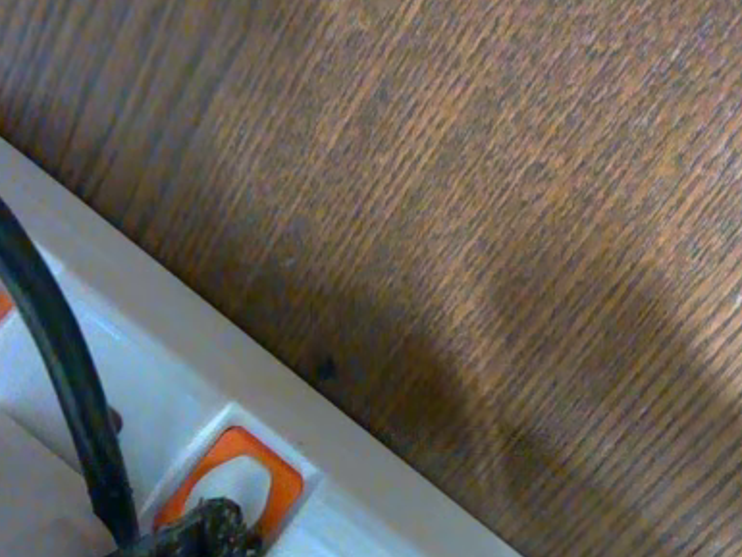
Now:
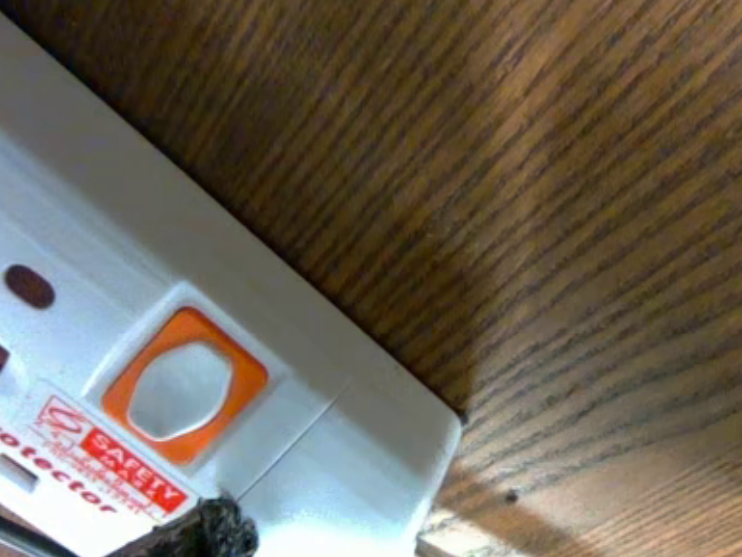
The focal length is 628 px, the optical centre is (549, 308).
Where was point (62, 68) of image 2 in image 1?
[367, 435]
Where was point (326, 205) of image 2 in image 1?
[579, 520]
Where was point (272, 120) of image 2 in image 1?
[537, 457]
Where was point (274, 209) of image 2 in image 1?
[531, 526]
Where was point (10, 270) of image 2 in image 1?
out of view
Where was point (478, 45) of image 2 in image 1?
[716, 391]
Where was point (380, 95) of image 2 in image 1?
[632, 432]
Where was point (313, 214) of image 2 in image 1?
[566, 529]
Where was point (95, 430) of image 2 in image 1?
out of view
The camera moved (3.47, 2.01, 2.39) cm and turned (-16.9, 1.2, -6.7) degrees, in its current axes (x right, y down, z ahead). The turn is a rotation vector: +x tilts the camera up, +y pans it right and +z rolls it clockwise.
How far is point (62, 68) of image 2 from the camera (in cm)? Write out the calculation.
Match in image 1: (367, 435)
Lens distortion: small
With the camera's turn undone = (367, 435) rotated by (16.9, -1.2, 6.7) degrees = (352, 226)
Parallax in x = 352 − 62 = 290 px
Pixels from centre = 352 − 549 = -197 px
Depth = (focal length × move right − pixels from centre × move ahead) ÷ parallax = (628 × 3.47 − (-197) × 2.39) ÷ 290 = (2179.16 − (-470.83)) ÷ 290 = 2649.99 ÷ 290 = 9.1 cm
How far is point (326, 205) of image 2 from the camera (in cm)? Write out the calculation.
Match in image 1: (579, 520)
Lens distortion: small
With the camera's turn undone = (579, 520) rotated by (16.9, -1.2, 6.7) degrees = (551, 329)
Parallax in x = 551 − 326 = 225 px
Pixels from centre = 551 − 549 = 2 px
Depth = (focal length × move right − pixels from centre × move ahead) ÷ parallax = (628 × 3.47 − 2 × 2.39) ÷ 225 = (2179.16 − 4.78) ÷ 225 = 2174.38 ÷ 225 = 9.7 cm
